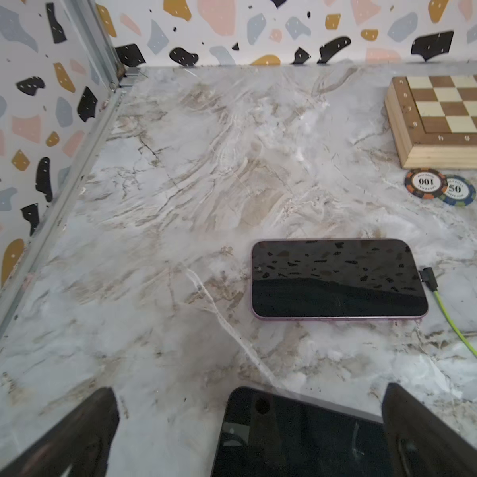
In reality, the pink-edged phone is 0.07 m wide.
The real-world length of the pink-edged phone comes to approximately 0.14 m.
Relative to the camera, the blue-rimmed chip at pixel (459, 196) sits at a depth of 0.27 m.
